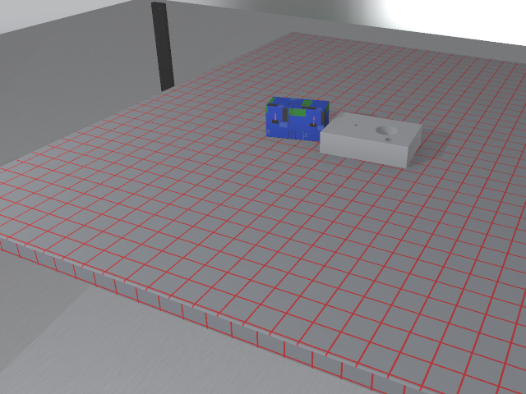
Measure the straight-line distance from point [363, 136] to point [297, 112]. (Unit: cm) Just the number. 14.5
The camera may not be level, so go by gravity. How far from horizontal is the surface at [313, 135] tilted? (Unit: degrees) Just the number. 90
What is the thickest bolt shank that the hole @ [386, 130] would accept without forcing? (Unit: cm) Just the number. 4.2
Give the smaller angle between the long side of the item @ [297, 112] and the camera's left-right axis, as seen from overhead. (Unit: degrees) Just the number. 15
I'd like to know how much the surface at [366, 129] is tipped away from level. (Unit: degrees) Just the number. 0
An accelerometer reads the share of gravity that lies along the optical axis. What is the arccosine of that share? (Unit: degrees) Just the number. 60
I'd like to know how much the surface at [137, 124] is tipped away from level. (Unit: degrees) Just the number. 0
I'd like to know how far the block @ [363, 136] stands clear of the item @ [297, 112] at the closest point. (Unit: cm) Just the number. 1.1
